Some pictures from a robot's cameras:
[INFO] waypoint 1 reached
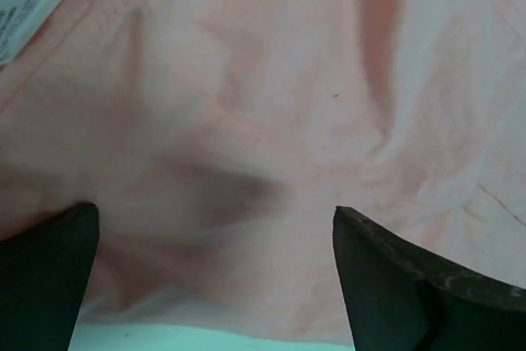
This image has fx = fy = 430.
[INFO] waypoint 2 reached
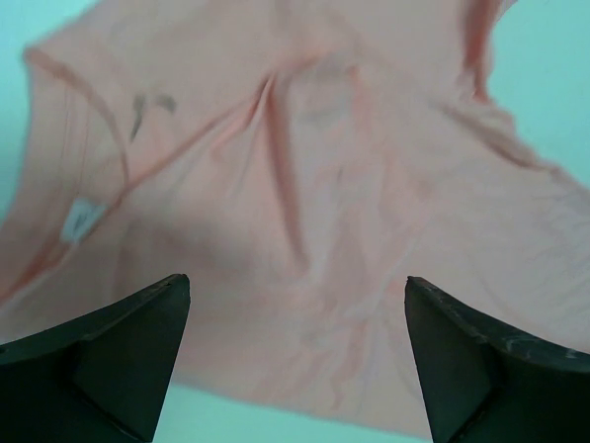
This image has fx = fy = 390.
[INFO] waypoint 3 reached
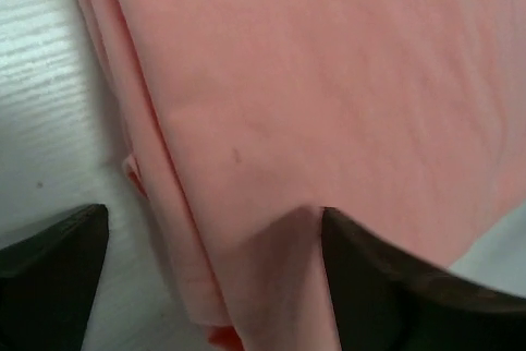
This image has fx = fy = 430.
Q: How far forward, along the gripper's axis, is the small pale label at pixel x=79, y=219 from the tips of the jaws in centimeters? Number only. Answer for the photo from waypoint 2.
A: 7.6
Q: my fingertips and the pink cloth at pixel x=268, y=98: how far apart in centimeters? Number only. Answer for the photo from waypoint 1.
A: 5.1
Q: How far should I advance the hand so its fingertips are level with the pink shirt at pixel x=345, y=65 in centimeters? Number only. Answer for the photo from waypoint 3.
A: 5.3
